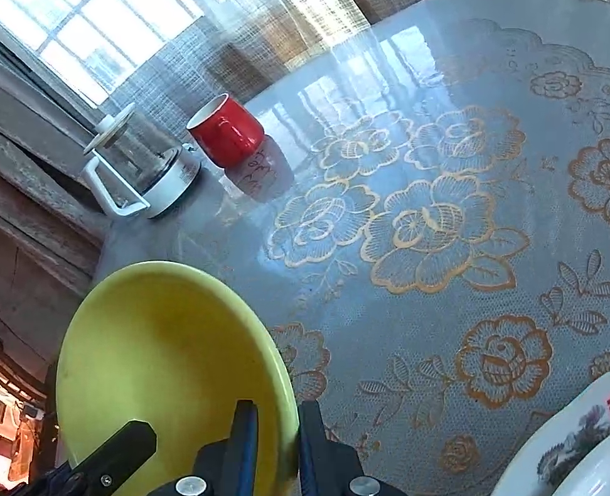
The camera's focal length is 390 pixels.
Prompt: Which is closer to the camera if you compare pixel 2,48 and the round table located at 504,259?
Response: The round table located at 504,259

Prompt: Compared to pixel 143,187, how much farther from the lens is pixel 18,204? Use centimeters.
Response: Around 35.6 cm

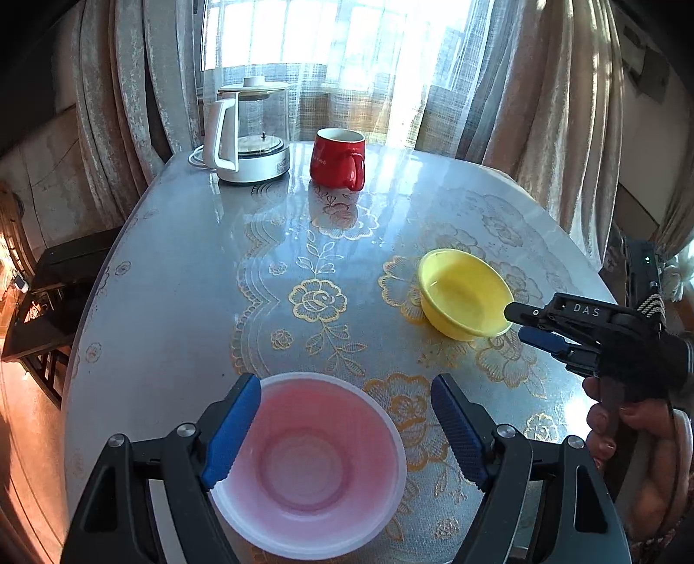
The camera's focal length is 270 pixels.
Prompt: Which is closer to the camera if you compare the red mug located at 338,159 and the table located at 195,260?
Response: The table

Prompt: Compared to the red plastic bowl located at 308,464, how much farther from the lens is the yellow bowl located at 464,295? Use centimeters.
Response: Around 12.2 cm

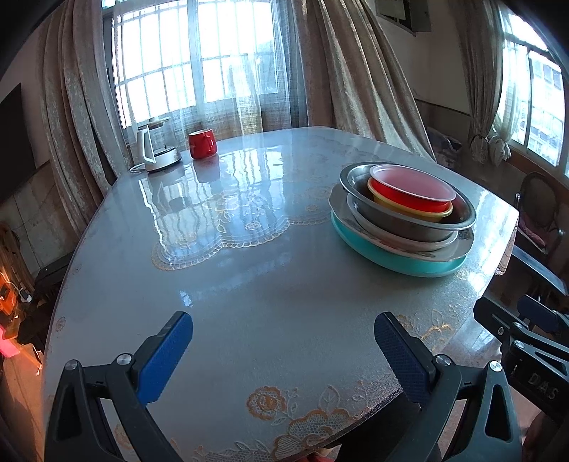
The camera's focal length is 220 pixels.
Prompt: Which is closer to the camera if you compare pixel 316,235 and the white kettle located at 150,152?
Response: Pixel 316,235

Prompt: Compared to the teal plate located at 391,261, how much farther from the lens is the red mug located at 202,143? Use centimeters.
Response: Around 38.6 cm

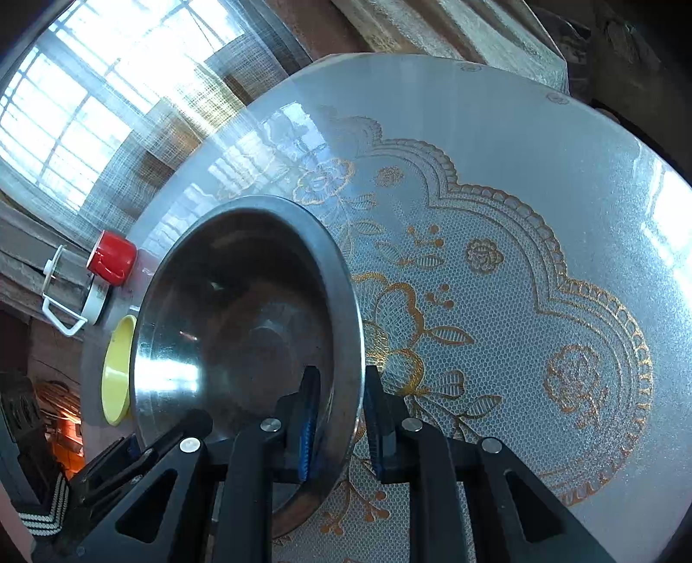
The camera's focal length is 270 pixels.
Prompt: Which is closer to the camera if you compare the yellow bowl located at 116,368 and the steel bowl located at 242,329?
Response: The steel bowl

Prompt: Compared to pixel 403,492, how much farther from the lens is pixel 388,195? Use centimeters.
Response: Around 7.0 cm

